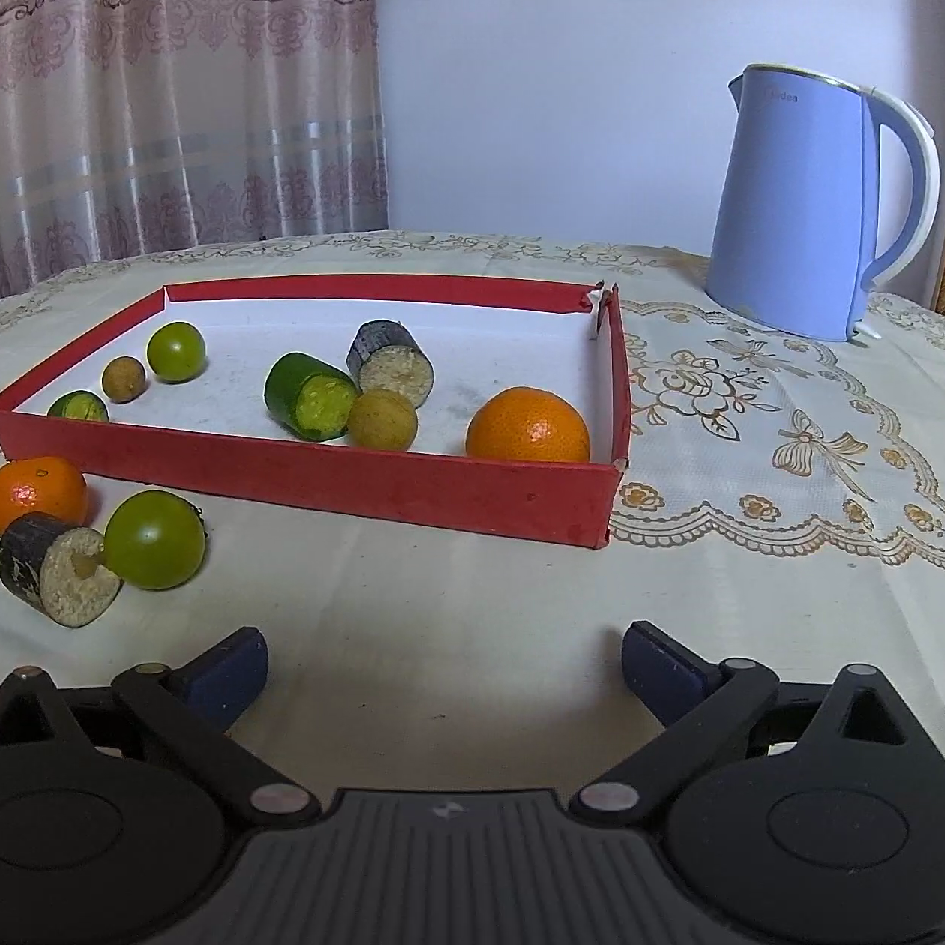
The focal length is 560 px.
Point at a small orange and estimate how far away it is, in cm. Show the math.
Pixel: (519, 424)
Edge pixels: (471, 421), (586, 426)
Size in the image = sqrt((586 - 471)**2 + (426 - 421)**2) = 115 px
Actual size ~ 4.0 cm
Depth = focal length * actual size / size in the image = 560 * 4.0 / 115 = 19.5 cm
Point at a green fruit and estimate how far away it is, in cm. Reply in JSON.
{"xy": [152, 532], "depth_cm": 16.3}
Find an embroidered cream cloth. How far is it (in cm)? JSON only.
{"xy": [815, 505], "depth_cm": 20.8}
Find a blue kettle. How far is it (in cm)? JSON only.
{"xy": [794, 262], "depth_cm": 36.1}
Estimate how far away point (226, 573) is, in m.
0.184
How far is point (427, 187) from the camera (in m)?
1.180
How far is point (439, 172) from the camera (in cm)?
114.2
